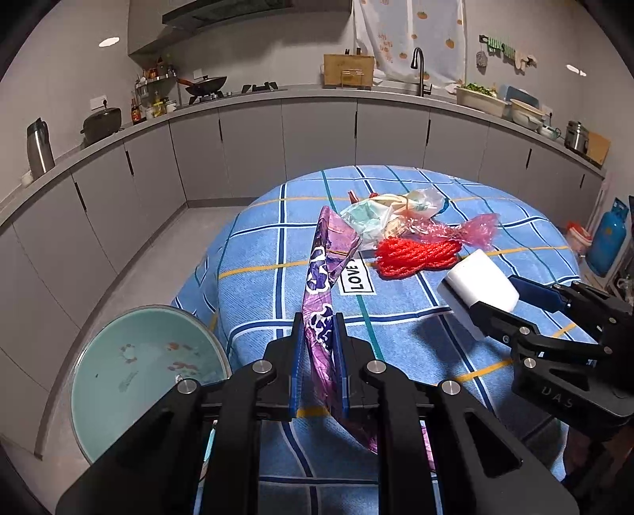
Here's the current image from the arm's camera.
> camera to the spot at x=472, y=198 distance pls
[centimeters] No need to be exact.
About 41 centimeters from the camera.
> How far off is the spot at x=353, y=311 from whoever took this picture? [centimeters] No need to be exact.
Somewhere near 22 centimeters.
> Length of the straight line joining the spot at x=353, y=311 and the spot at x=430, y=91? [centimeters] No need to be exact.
I get 188 centimeters.
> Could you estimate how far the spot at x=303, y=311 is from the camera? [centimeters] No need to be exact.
Roughly 12 centimeters.
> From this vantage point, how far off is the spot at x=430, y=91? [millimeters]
Estimated at 1341 millimeters.
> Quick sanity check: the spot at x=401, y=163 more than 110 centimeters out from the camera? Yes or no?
Yes
